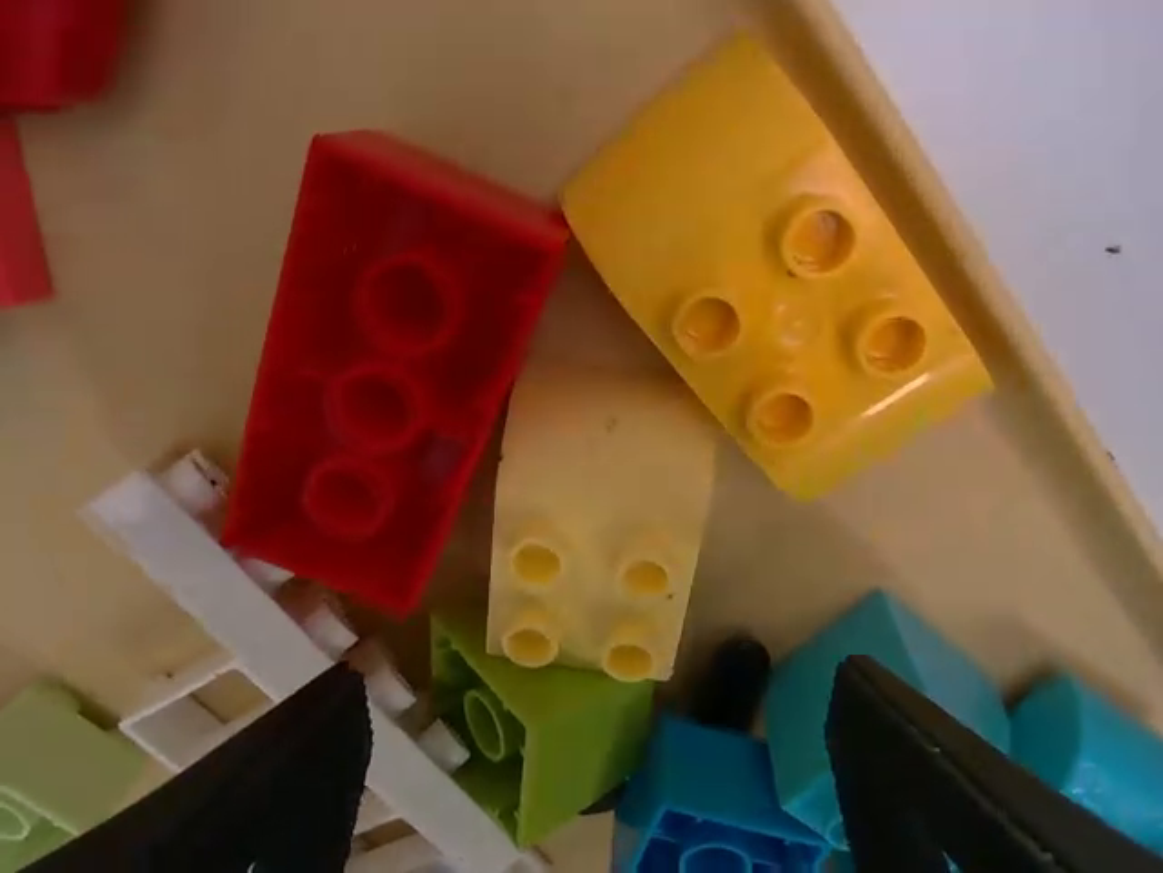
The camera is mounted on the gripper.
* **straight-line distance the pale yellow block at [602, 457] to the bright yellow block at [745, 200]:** 4.2cm
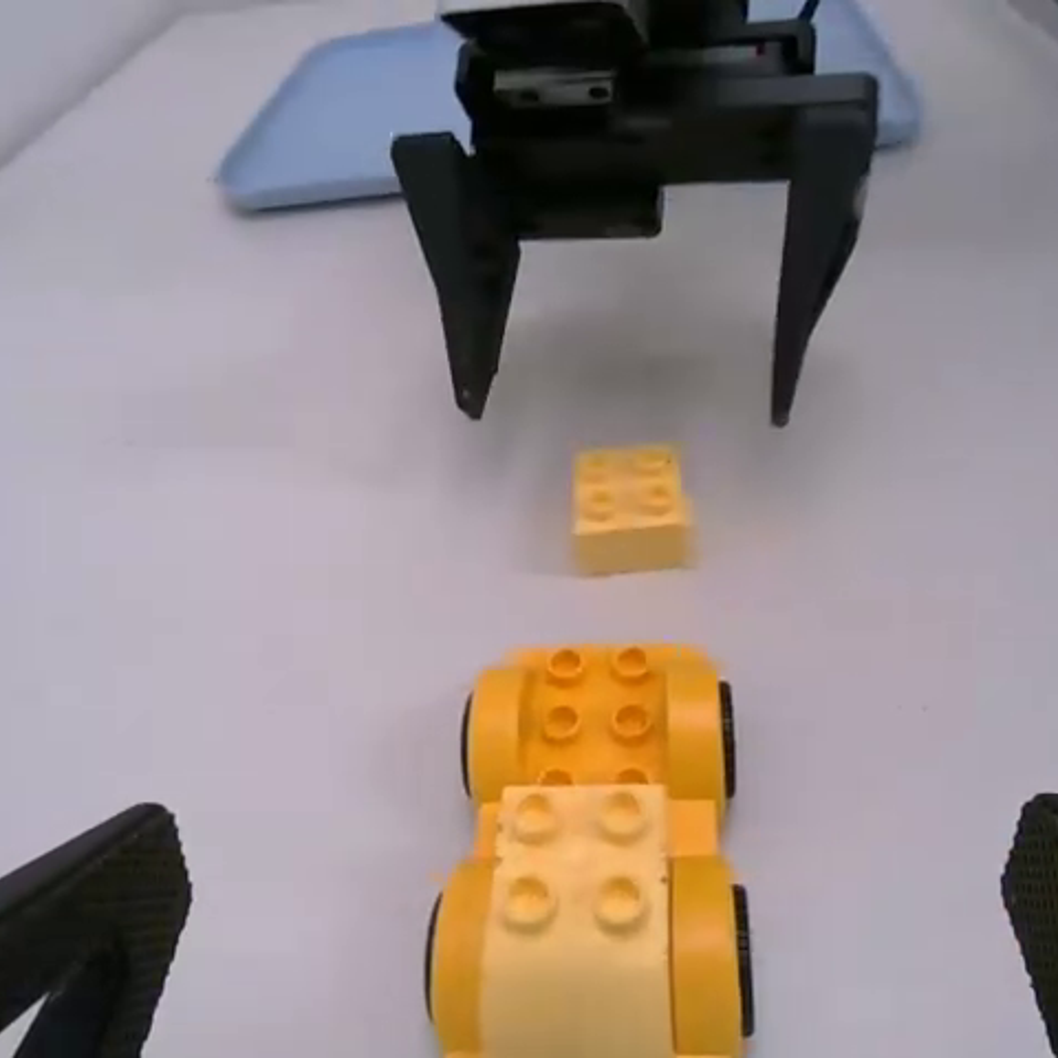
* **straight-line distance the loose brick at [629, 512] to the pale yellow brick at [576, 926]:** 12.5cm
